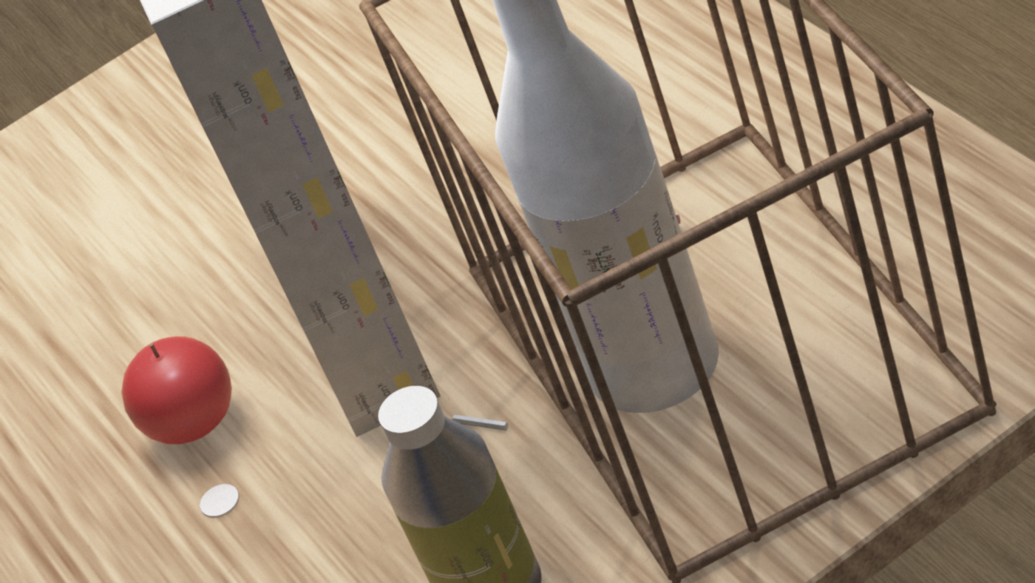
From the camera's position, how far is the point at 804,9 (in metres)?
2.61

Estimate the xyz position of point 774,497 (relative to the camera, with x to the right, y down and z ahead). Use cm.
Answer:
(13.5, 10.8, 124.5)

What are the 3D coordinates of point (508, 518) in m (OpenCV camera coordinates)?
(-0.005, 0.115, 1.207)

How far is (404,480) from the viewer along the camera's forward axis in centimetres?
117.1

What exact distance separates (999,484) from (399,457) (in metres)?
1.03

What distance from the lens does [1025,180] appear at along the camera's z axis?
135.7 centimetres

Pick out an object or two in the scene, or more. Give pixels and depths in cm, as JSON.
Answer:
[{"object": "coin", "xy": [219, 501], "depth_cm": 135.6}]

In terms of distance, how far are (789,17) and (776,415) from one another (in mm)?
340

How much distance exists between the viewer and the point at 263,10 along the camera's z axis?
117.3 centimetres

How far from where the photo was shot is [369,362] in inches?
52.48

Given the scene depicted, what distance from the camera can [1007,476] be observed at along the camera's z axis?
2.08 meters

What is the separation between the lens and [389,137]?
5.086ft

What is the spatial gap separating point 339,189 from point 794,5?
0.26 m

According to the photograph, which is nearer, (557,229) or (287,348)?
(557,229)

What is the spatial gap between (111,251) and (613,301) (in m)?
0.43

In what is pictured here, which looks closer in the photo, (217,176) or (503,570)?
(503,570)

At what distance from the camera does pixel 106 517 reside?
1.38 m

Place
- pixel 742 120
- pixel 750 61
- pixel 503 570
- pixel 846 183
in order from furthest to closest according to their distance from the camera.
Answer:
pixel 742 120, pixel 750 61, pixel 503 570, pixel 846 183
